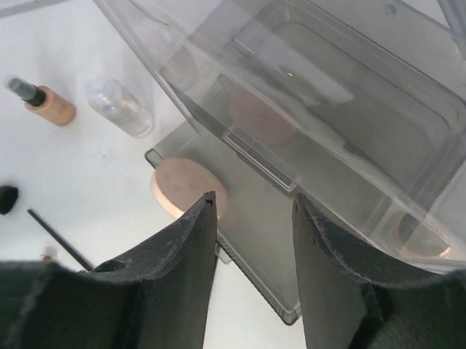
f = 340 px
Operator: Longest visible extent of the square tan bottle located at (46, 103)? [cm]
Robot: about 9.1 cm
